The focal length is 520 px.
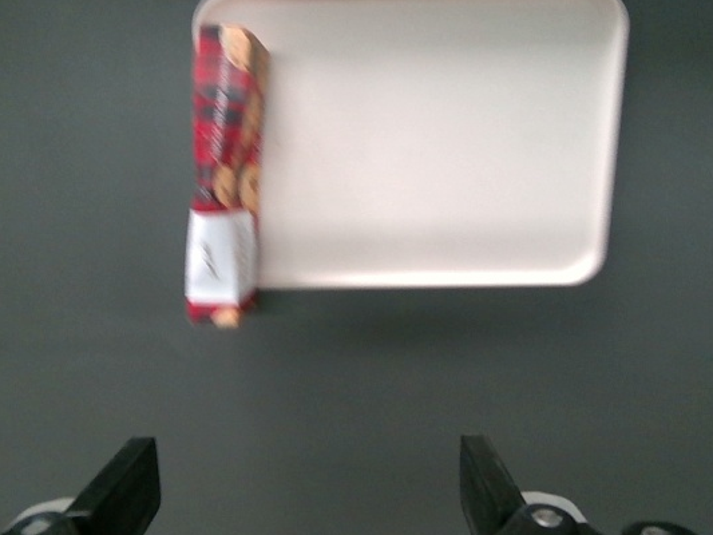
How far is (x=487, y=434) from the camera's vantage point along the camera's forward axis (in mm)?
521

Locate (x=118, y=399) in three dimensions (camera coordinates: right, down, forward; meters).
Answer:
(-0.242, 0.134, 0.518)

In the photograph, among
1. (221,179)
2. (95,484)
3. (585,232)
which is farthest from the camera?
(585,232)

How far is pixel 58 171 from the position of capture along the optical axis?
0.469 metres

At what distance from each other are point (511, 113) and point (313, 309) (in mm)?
251

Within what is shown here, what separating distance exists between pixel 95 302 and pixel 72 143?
0.494ft

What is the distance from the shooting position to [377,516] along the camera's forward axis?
542mm

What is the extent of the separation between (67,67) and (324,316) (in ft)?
1.048

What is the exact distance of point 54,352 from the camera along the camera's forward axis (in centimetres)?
50.7

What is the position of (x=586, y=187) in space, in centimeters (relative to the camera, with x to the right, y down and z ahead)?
(20.5, -7.1, 46.7)

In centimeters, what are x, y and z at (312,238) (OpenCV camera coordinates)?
(-4.1, -2.7, 48.0)

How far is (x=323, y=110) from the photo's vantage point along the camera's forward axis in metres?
0.454

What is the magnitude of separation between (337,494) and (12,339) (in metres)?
0.364

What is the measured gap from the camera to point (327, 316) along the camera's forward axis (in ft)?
1.629

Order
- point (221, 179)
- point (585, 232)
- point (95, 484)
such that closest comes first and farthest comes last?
1. point (95, 484)
2. point (221, 179)
3. point (585, 232)

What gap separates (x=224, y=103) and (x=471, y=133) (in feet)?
0.695

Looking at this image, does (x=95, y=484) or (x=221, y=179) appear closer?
(x=95, y=484)

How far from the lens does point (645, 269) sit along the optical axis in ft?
1.589

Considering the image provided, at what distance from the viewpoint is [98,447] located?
530 mm

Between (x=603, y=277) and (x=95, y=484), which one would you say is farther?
(x=603, y=277)

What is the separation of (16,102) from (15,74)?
0.078 feet

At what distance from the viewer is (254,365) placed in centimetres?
50.9

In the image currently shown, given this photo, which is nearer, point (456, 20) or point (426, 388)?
point (456, 20)
